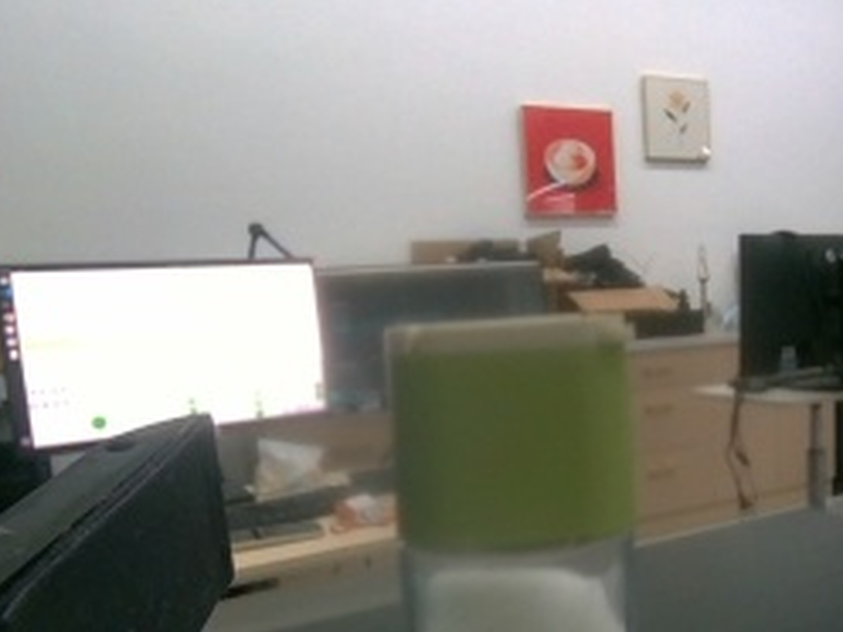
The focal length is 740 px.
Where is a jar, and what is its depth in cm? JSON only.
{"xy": [518, 541], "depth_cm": 17.1}
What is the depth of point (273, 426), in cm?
161.2
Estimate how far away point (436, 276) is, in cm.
168.1
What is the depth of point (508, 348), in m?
0.17
